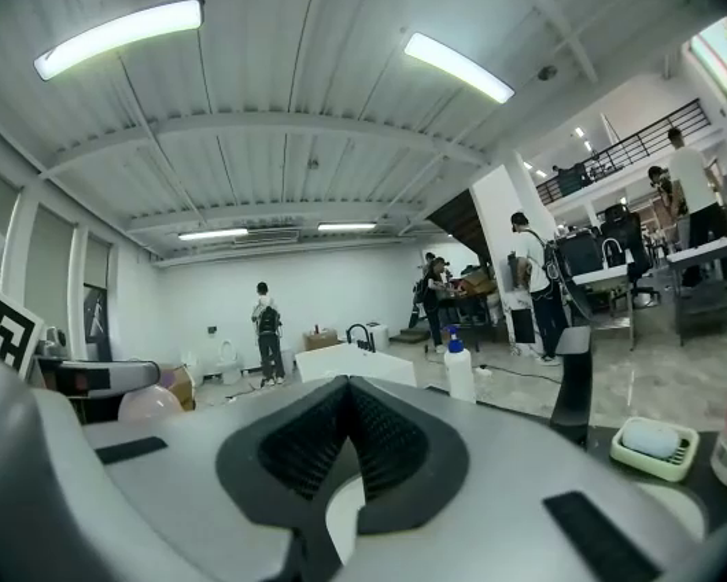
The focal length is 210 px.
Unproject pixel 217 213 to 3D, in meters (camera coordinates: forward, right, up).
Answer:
(2.886, -2.444, 1.293)

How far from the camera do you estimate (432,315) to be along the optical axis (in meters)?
3.675

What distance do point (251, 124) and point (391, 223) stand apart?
12.469 feet

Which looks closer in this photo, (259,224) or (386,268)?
(259,224)

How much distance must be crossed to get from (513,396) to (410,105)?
10.504ft

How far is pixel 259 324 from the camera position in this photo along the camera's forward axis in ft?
10.575

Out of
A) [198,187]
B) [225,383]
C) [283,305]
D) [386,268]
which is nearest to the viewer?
[198,187]

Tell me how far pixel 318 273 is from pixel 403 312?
2.601 m

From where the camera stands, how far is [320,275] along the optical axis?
16.647 feet

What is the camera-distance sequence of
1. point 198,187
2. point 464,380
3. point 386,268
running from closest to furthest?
1. point 464,380
2. point 198,187
3. point 386,268

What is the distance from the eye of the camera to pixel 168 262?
344.8cm

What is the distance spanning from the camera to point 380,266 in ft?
18.764

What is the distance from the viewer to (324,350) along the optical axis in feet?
8.492

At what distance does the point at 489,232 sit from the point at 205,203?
4.901 m

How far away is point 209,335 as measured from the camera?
3.915m

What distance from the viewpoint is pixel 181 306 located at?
3.732m

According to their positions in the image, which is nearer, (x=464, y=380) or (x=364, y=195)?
(x=464, y=380)

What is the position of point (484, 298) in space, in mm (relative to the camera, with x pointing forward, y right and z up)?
(3531, 2204, -151)

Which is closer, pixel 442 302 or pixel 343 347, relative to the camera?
pixel 343 347

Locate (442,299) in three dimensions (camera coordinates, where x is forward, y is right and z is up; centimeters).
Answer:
(385.1, 149.6, -17.5)

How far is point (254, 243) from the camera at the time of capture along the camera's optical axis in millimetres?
4148

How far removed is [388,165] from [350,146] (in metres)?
0.797

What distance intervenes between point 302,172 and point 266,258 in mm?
2593
